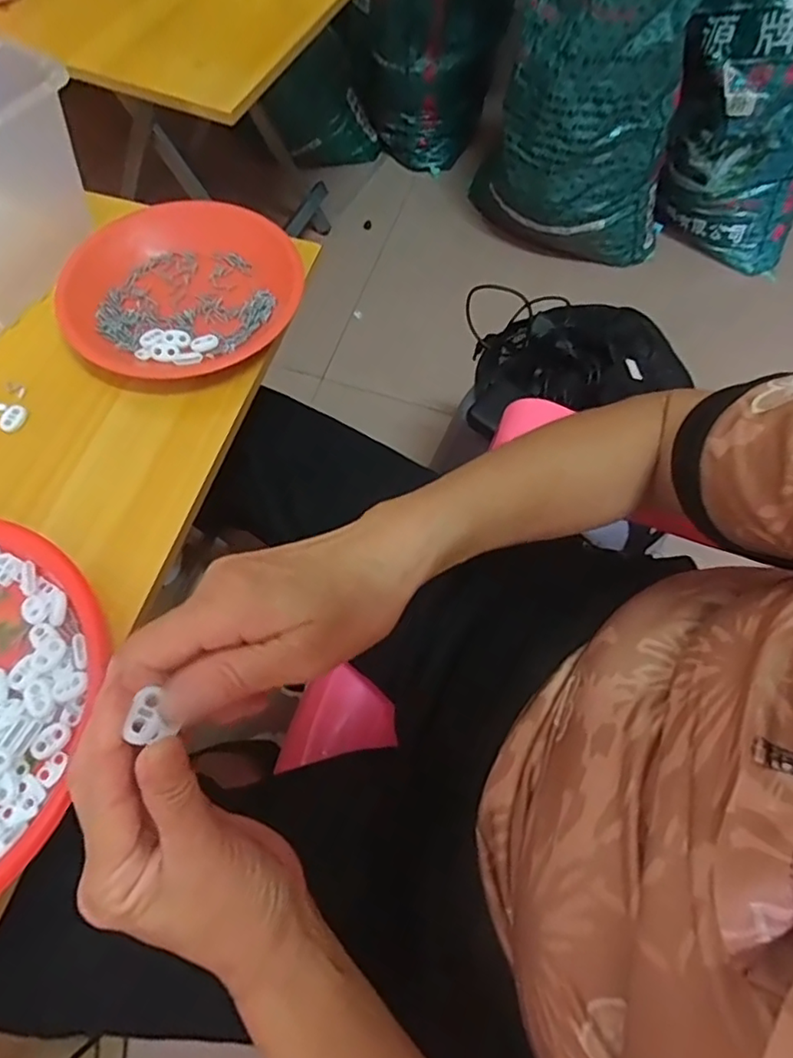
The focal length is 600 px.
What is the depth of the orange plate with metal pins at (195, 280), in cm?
51.2
